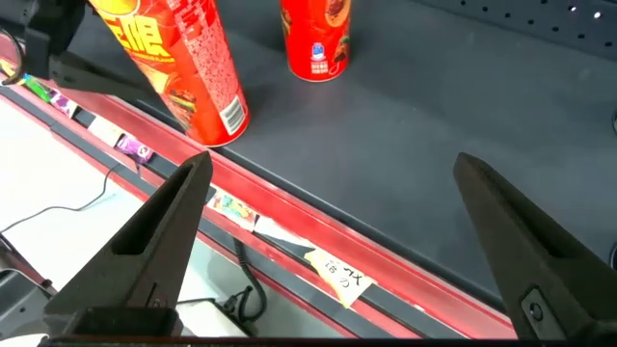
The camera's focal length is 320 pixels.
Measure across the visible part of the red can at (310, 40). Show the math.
Actual span ≈ 6.0 cm
Edge pixels: (285, 40), (348, 40)
Apparent span = 348 − 285 = 63 px
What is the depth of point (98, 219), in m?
1.289
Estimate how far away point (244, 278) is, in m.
1.124
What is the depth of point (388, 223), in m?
0.256
